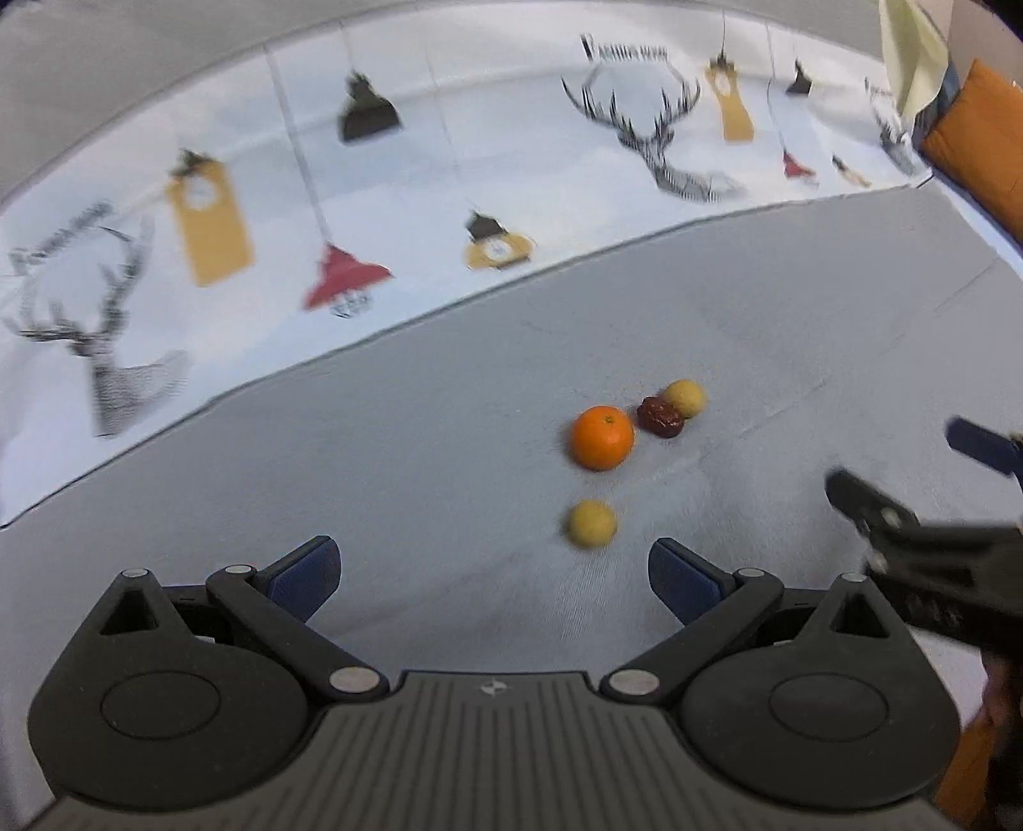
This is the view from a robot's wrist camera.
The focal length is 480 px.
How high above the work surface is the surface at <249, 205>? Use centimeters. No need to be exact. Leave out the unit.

8

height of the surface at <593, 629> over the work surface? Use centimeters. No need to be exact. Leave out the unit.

0

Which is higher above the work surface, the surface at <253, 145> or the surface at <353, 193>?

surface at <253, 145>

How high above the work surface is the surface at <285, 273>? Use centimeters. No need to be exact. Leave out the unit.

2

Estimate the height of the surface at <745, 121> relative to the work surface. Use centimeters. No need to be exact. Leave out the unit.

6

